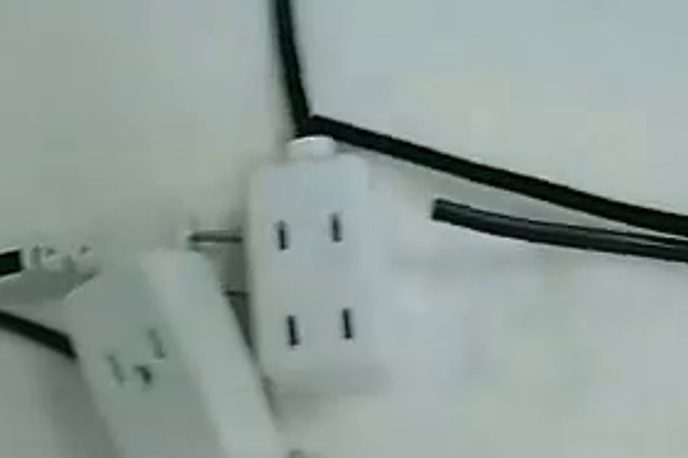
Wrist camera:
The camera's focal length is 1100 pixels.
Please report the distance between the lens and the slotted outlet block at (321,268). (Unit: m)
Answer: 0.231 meters.
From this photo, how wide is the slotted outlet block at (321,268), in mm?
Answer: 29 millimeters.
